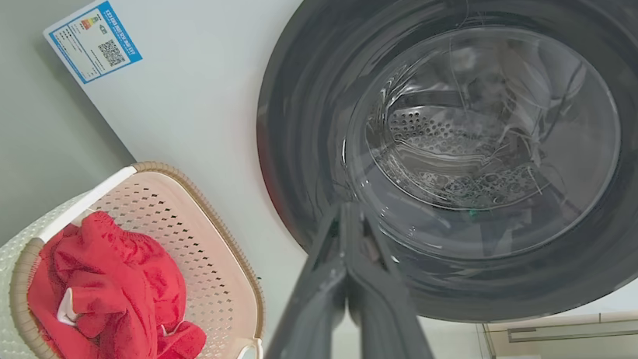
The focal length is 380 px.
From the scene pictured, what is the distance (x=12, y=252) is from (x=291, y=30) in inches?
12.72

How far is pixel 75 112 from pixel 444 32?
49.6 cm

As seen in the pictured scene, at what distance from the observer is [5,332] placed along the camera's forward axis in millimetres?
322

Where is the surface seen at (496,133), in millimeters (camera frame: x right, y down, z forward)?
(214, -56, 445)

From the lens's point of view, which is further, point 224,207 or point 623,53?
point 224,207

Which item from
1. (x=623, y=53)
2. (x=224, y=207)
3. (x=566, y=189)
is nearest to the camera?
(x=623, y=53)

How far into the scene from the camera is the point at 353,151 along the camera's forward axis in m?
0.47

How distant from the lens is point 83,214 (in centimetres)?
46.4

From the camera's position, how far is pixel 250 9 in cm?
41.4

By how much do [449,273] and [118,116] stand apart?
0.51 meters

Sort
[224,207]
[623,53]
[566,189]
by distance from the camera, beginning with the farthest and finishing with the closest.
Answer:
[224,207]
[566,189]
[623,53]

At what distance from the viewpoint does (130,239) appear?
48.4 cm

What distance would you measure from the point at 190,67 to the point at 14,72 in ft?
0.73

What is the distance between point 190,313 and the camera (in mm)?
578

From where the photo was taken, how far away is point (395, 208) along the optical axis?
0.52 metres

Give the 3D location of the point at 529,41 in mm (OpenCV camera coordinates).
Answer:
(206, -135, 361)

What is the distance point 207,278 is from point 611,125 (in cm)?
53.9

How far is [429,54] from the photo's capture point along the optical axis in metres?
0.40

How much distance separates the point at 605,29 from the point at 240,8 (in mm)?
352

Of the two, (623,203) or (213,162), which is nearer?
(623,203)

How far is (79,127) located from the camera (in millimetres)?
546

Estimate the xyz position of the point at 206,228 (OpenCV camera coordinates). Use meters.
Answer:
(-0.149, 0.066, 0.514)
